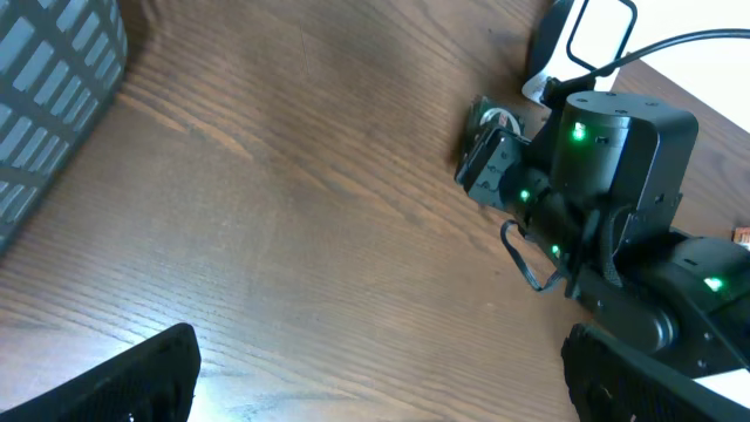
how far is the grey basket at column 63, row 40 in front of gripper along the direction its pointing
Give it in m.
0.149 meters.
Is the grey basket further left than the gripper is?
Yes.
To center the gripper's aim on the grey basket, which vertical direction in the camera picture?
Up.
